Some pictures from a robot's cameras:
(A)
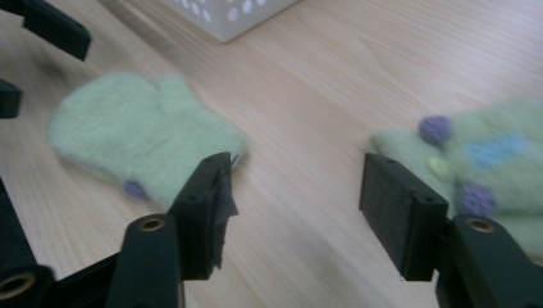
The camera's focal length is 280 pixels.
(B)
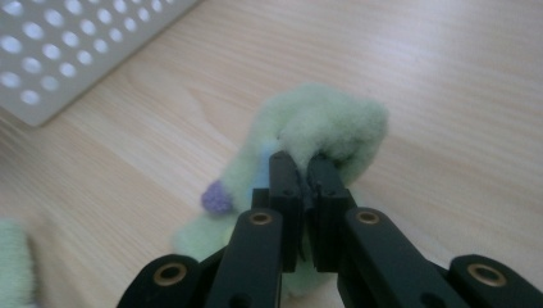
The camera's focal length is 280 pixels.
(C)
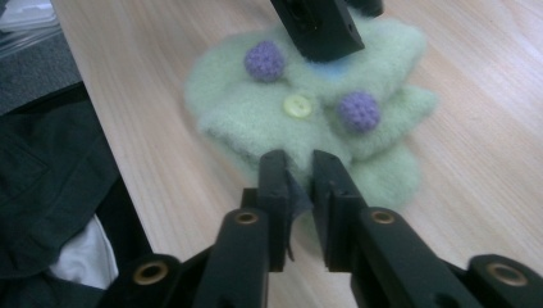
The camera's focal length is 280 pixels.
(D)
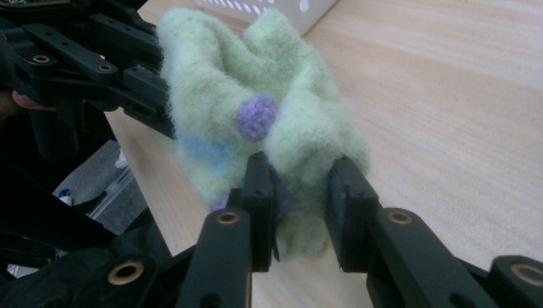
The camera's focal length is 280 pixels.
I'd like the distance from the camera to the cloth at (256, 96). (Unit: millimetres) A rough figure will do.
105

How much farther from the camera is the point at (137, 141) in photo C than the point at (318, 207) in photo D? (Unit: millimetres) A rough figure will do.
53

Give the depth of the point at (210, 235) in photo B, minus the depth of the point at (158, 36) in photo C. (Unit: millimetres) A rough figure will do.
-38

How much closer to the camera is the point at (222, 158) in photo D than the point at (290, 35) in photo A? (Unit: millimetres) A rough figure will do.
123

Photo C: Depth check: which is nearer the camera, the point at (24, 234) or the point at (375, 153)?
point at (375, 153)

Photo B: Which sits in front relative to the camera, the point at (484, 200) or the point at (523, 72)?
point at (484, 200)

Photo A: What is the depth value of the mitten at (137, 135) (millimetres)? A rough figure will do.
154

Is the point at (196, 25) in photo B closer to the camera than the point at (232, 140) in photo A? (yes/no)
No.

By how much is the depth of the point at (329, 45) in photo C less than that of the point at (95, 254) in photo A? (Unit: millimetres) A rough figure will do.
46

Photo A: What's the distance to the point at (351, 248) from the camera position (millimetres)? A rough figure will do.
139

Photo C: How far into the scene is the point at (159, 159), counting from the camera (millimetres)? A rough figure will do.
143

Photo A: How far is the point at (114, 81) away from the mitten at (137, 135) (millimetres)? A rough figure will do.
46

